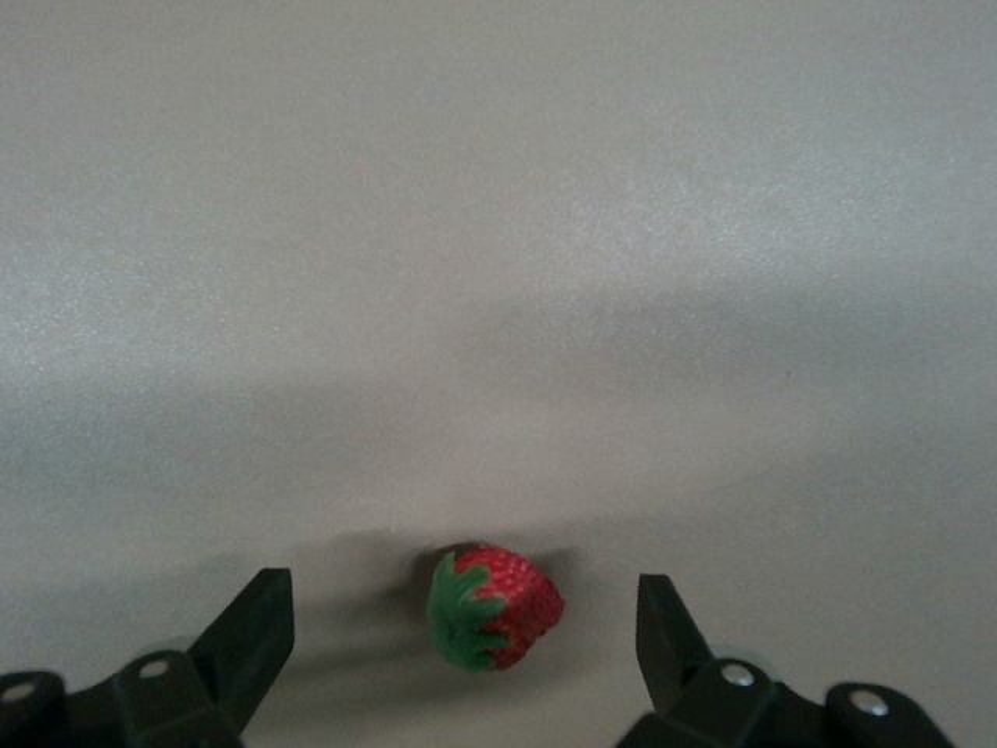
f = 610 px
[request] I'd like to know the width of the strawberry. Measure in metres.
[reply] 0.033
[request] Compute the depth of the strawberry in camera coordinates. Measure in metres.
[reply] 0.148
